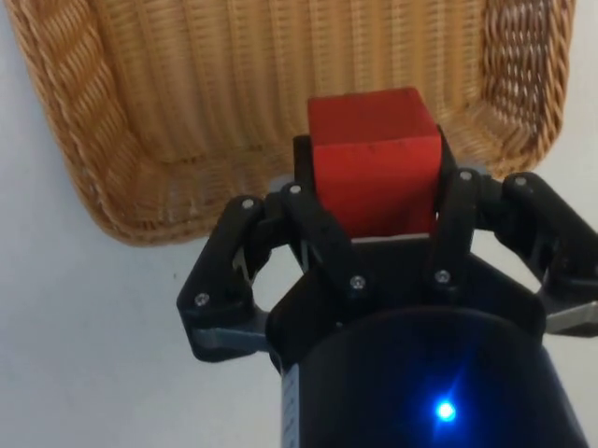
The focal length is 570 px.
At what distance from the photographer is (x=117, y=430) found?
1.761ft

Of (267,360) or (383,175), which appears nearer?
(383,175)

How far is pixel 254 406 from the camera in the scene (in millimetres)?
553

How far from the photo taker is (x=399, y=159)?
187 millimetres

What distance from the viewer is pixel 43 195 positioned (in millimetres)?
395

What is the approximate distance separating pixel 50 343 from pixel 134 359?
68mm

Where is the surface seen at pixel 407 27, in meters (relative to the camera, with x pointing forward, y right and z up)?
(0.365, 0.068, 0.132)

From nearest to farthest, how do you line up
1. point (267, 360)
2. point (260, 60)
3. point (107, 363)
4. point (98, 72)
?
point (98, 72) → point (260, 60) → point (107, 363) → point (267, 360)

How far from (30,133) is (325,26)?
0.659ft

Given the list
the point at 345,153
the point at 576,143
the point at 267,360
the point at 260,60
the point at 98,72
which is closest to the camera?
the point at 345,153

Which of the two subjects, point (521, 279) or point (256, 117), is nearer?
point (256, 117)

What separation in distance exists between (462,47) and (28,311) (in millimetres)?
374

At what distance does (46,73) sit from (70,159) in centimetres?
4.7

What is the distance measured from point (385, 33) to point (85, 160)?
20.0 centimetres

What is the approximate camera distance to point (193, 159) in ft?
1.259

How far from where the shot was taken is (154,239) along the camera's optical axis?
350 mm

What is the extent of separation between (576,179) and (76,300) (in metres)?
0.411

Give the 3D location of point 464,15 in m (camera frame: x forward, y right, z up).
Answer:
(0.367, 0.105, 0.140)

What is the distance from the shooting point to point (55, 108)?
0.302 metres

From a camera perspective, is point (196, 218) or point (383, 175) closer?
point (383, 175)

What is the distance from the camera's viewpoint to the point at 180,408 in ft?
1.759

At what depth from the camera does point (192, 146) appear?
0.379 m

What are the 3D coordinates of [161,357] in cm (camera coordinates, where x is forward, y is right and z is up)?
(49.6, -12.2, -10.8)
